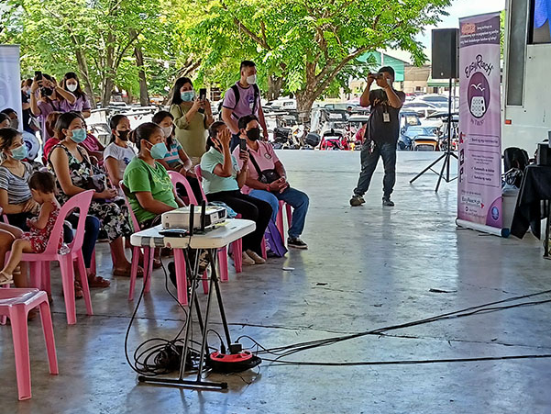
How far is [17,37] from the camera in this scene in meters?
27.3

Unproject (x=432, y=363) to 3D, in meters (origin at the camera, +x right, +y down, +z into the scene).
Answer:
(0.78, 0.78, 5.01)

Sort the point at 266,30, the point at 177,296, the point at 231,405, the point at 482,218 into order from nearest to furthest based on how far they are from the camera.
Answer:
the point at 231,405 < the point at 177,296 < the point at 482,218 < the point at 266,30

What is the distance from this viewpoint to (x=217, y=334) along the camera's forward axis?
519 centimetres

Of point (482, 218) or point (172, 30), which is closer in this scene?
point (482, 218)

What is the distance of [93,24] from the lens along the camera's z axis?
1028 inches

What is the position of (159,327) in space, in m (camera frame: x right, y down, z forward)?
(-0.67, 0.69, 5.75)

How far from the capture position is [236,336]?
555 centimetres

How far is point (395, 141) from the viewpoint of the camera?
11.0 metres

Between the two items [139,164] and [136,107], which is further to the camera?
[136,107]

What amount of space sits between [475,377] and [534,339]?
86cm

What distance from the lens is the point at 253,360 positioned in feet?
16.0

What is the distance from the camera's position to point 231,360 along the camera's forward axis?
482 cm

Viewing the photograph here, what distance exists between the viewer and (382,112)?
10.8 metres

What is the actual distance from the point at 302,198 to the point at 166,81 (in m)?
21.5

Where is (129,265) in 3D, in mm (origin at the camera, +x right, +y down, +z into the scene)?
(-1067, 430, 7337)

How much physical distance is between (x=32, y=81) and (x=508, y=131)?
6.81 metres

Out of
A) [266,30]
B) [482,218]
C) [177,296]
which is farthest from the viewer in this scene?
[266,30]

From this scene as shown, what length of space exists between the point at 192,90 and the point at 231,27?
14132 mm

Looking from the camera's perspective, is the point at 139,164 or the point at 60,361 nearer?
the point at 60,361

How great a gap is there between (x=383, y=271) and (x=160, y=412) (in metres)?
3.42

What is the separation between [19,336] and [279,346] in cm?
149

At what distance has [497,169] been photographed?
9031 mm
